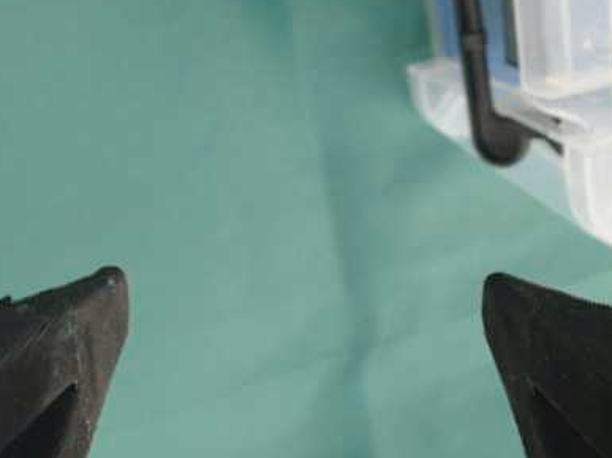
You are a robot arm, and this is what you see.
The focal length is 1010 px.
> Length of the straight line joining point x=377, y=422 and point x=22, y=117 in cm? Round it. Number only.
23
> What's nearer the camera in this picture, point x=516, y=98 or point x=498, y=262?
point x=516, y=98
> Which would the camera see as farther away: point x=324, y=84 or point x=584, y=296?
point x=584, y=296
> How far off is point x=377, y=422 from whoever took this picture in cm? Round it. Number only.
51
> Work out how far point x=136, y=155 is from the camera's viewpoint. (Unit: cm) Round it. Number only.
43
